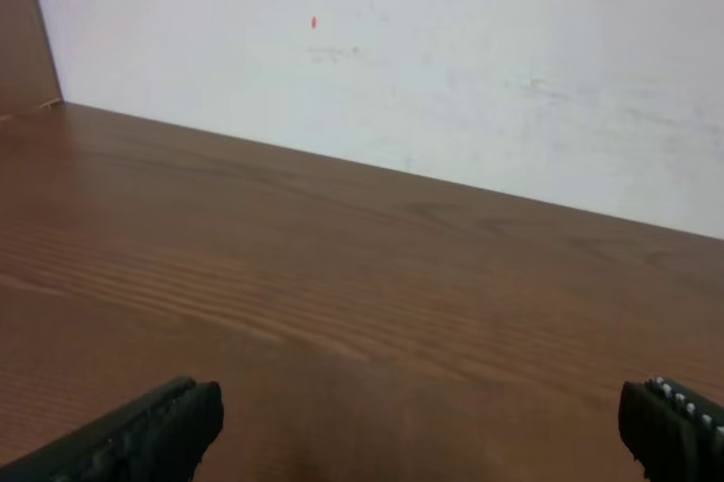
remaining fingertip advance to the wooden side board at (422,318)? About 24.9 cm.
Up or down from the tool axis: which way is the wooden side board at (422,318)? Down.
